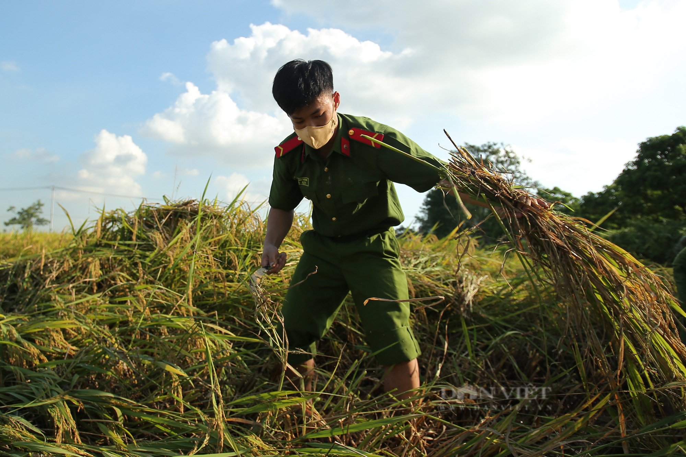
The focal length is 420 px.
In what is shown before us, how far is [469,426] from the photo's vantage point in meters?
1.85

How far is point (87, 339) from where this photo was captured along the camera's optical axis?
84.0 inches

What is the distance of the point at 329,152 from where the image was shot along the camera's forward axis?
6.23 ft

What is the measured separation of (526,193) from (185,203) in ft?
8.59

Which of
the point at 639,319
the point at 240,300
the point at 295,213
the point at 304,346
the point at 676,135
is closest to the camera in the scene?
the point at 639,319

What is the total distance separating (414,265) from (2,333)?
2422 millimetres

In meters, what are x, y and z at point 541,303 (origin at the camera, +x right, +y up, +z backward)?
(0.79, -0.30, -1.66)

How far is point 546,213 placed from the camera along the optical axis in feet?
4.87

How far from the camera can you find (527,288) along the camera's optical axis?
9.54 feet

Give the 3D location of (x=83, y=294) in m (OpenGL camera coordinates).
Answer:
(-1.54, -0.39, -2.49)

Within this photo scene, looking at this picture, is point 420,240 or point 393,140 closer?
point 393,140

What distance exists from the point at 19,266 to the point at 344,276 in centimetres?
237

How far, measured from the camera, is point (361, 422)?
5.42 ft

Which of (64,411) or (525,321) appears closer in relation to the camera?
(64,411)

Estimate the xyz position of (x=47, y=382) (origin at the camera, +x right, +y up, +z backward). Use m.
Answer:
(-1.22, -0.64, -1.74)

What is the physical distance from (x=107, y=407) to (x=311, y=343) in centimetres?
89

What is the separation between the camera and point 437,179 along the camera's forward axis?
1.65 metres

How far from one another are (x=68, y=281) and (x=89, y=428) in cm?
136

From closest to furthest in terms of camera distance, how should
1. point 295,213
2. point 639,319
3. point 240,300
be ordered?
point 639,319 < point 240,300 < point 295,213

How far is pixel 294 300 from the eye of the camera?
1.97m

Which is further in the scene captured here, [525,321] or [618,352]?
[525,321]

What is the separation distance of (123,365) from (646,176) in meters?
9.62

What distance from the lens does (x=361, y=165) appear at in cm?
186
